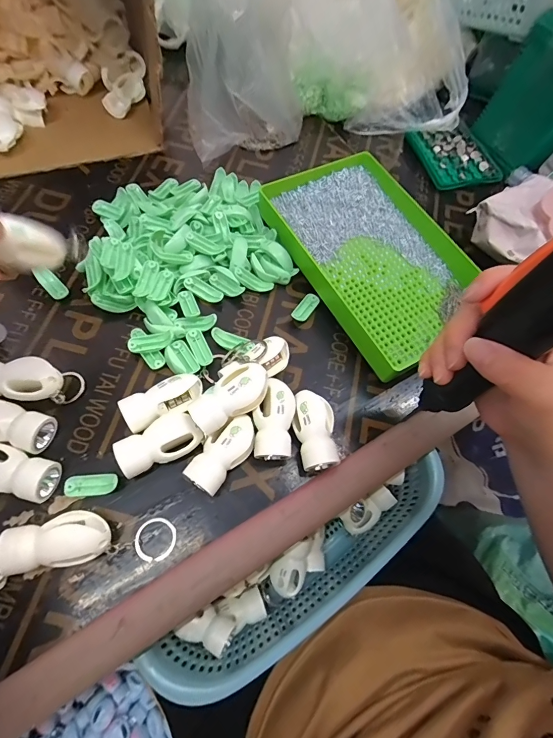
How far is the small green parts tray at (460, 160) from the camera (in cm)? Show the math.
Edge pixels: (405, 134), (503, 177)
True size: about 14.0 cm
Size in the image = sqrt((503 - 405)^2 + (177 - 134)^2) = 107 px
Focal length: about 370 px
Depth = focal length * true size / size in the image = 370 * 14.0 / 107 = 48.4 cm
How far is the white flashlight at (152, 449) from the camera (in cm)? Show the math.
Edge pixels: (118, 466), (194, 424)
True size: about 7.0 cm
Size in the image = sqrt((194 - 118)^2 + (466 - 424)^2) = 87 px
Depth = focal length * true size / size in the image = 370 * 7.0 / 87 = 29.8 cm
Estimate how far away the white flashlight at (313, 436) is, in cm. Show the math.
Edge pixels: (307, 390), (319, 471)
True size: about 6.9 cm
Size in the image = sqrt((319 - 307)^2 + (471 - 390)^2) = 82 px
Depth = focal length * true size / size in the image = 370 * 6.9 / 82 = 31.1 cm
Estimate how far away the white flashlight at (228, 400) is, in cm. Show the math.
Edge pixels: (194, 423), (267, 373)
True size: about 6.9 cm
Size in the image = sqrt((267 - 194)^2 + (423 - 373)^2) = 88 px
Depth = focal length * true size / size in the image = 370 * 6.9 / 88 = 29.0 cm
